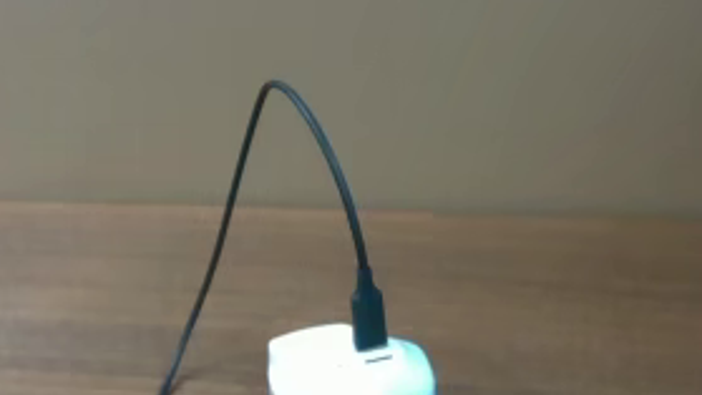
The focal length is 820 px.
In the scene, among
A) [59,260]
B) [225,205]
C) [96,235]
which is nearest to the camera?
[59,260]

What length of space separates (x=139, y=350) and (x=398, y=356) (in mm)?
183

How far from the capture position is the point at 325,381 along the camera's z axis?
337 mm

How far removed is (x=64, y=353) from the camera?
465 millimetres

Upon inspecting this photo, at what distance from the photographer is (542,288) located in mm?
527

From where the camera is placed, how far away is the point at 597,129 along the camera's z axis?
611mm

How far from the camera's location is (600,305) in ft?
1.66

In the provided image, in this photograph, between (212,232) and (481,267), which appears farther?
(212,232)

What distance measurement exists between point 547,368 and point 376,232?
0.20 meters

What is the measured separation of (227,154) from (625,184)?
1.012 feet

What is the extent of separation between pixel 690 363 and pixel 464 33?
275 mm

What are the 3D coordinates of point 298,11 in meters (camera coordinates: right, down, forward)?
(-0.038, -0.134, 0.597)

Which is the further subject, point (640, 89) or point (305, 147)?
point (305, 147)

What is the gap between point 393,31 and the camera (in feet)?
1.96

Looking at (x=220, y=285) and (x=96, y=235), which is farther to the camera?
(x=96, y=235)

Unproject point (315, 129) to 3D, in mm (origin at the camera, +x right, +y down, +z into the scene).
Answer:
(-26, -50, 608)

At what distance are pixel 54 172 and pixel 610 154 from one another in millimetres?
442

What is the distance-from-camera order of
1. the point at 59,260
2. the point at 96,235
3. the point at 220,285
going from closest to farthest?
1. the point at 220,285
2. the point at 59,260
3. the point at 96,235

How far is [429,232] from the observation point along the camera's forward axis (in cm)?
60.7

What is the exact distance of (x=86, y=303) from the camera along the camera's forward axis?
1.699 feet

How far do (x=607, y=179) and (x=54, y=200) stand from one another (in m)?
0.45

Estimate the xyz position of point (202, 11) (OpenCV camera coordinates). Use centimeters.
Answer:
(-10.9, -13.6, 60.4)

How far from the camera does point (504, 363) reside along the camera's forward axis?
1.471ft
